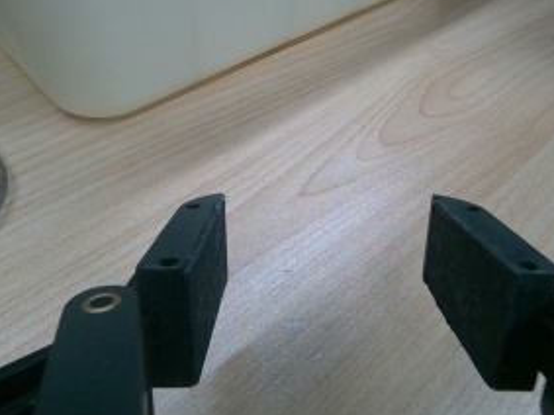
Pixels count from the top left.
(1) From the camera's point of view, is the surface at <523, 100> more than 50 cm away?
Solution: No
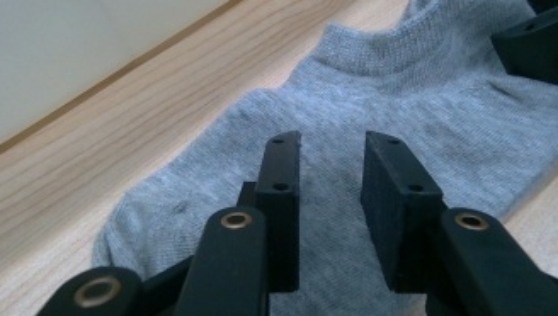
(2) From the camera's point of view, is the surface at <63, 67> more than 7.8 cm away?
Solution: Yes
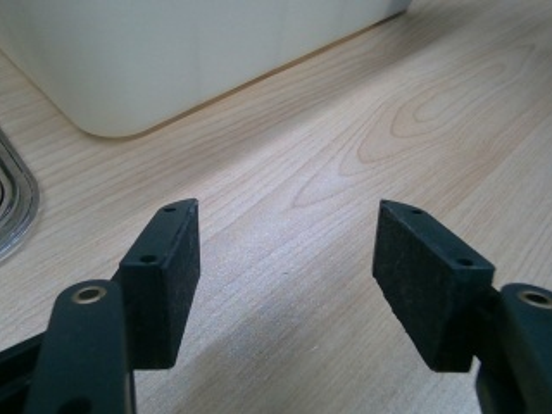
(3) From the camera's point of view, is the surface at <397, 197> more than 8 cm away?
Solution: Yes
